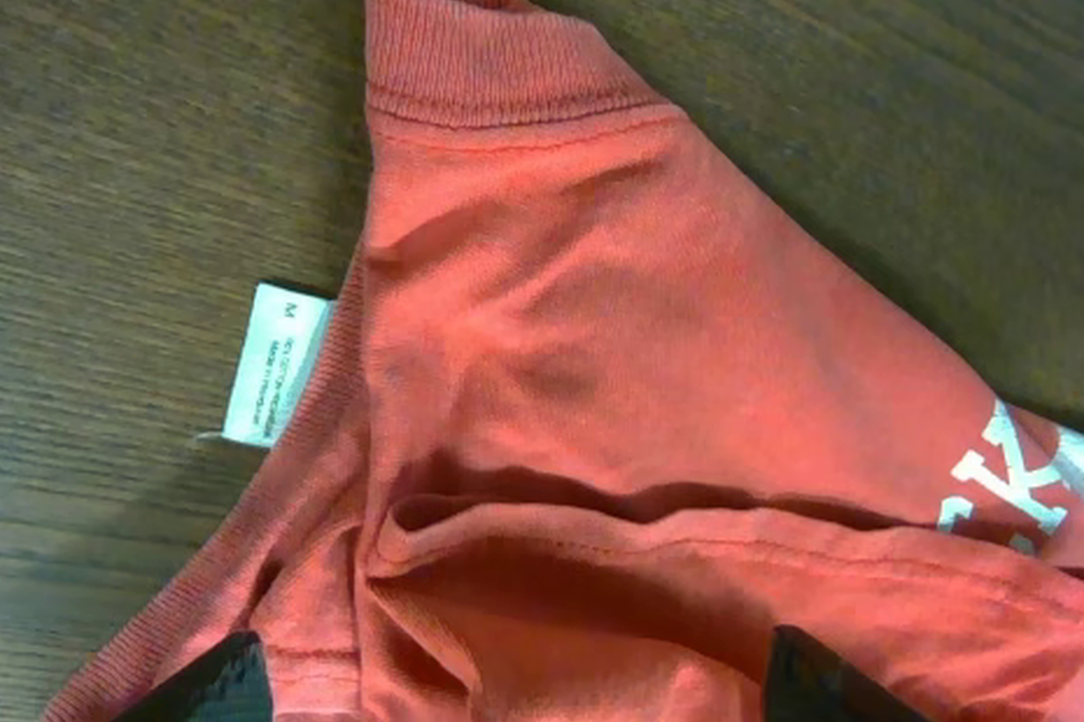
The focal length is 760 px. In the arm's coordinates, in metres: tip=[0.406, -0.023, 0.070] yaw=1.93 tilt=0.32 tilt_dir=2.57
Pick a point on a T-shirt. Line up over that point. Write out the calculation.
T-shirt: at (642, 450)
Going straight down, the gripper lands at: (437, 488)
Error right in the image ≈ 0.046 m
Error up in the image ≈ 0.004 m
Image right, in the arm's axes = (cos(yaw), sin(yaw)) = (cos(1.93), sin(1.93)) = (-0.352, 0.936)
Image up, in the arm's axes = (-sin(yaw), cos(yaw)) = (-0.936, -0.352)
Move = error right × image right + error up × image up = 0.046 × (-0.352, 0.936) + 0.004 × (-0.936, -0.352) = (-0.020, 0.042) m
Goal = tip + move = (0.406, -0.023) + (-0.020, 0.042) = (0.386, 0.019) m
Distance to move = √((-0.020)² + 0.042²) = 0.047 m
Lined up to begin with (within 0.02 m)? 0.047 ≥ 0.02, so no
